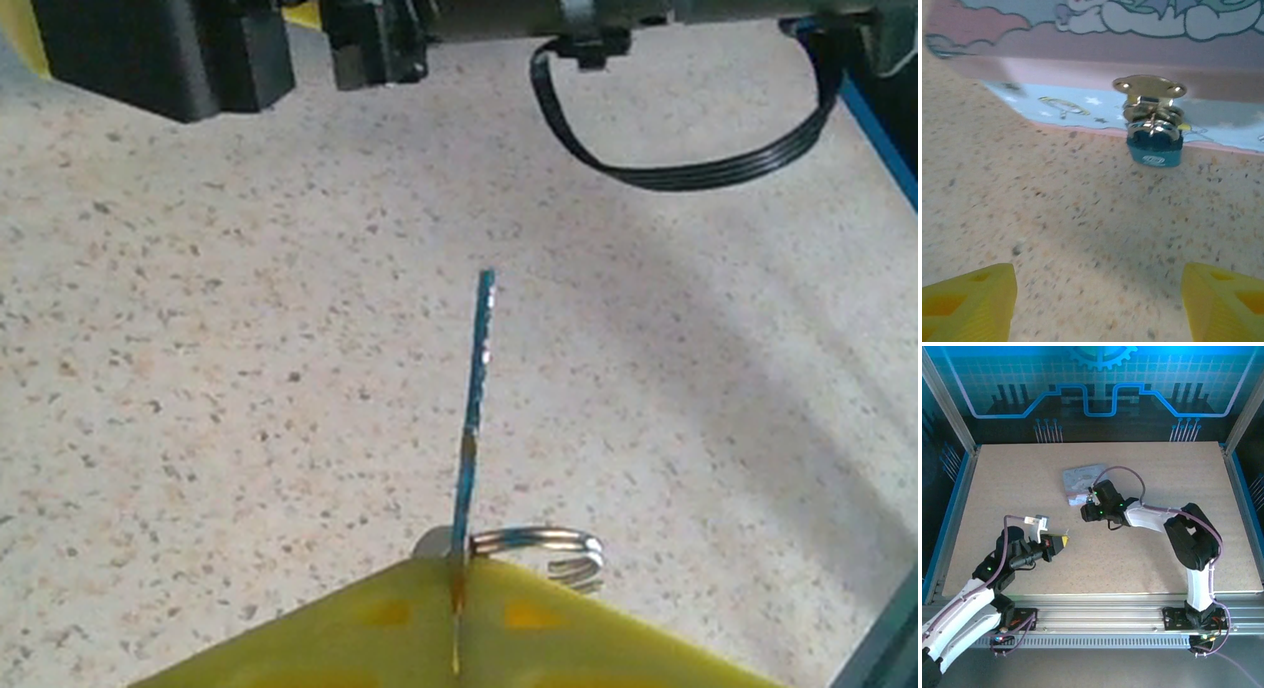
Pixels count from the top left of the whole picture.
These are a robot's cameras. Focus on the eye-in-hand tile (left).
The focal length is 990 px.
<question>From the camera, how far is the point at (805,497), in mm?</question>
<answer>443</answer>
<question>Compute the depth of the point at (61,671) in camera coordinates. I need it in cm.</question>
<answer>22.5</answer>
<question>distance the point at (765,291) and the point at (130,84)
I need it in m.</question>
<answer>0.377</answer>
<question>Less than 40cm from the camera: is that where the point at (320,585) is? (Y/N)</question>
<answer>Y</answer>
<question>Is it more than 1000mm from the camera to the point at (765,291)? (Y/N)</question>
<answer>N</answer>
